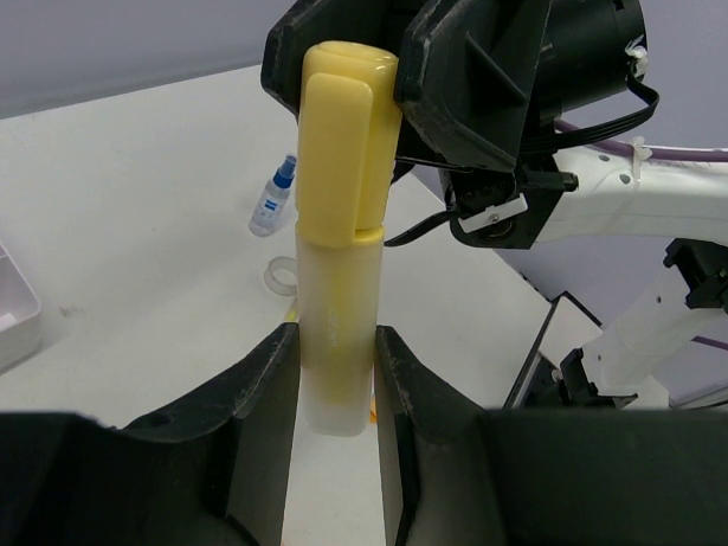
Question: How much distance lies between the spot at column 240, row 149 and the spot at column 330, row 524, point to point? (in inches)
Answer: 20.8

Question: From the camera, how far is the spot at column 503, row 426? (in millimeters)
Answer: 34

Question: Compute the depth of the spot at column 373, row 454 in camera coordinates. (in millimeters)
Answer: 518

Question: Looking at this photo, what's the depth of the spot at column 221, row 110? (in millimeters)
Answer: 736

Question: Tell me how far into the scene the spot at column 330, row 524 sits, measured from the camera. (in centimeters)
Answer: 45.2

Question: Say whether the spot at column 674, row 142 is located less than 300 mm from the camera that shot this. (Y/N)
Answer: N

